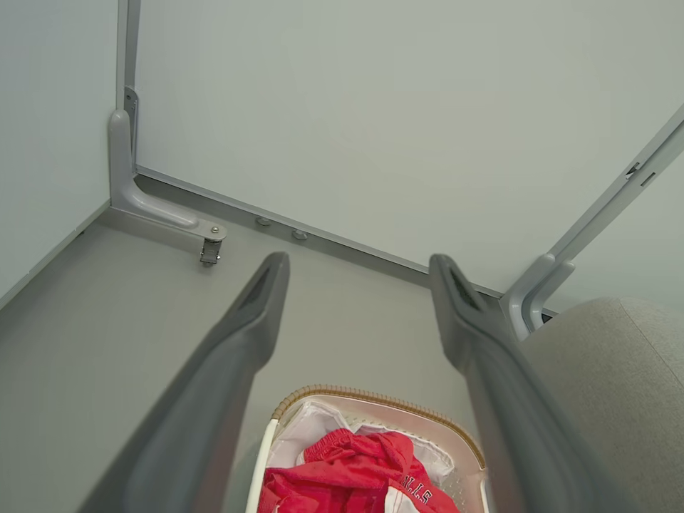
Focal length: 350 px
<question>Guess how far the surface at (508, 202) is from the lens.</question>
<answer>Approx. 78.8 centimeters</answer>
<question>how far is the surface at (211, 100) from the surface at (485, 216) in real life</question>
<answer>Approx. 64.6 centimeters</answer>
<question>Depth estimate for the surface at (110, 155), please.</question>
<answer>Approx. 62.4 centimeters</answer>
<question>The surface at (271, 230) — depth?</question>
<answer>Approx. 93.3 centimeters</answer>
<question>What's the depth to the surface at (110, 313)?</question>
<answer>Approx. 60.0 centimeters</answer>
